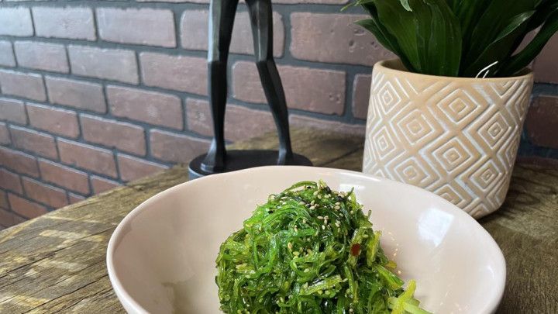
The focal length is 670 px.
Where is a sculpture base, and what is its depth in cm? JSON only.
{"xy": [244, 162], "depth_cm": 69.6}
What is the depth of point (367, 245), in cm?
47.3
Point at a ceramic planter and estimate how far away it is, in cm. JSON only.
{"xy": [446, 133], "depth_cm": 56.2}
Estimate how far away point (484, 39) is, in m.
0.566
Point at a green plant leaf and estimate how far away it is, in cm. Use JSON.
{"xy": [501, 45], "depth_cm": 55.9}
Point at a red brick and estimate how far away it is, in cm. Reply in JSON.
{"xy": [294, 87], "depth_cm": 89.2}
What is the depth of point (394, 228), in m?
0.517
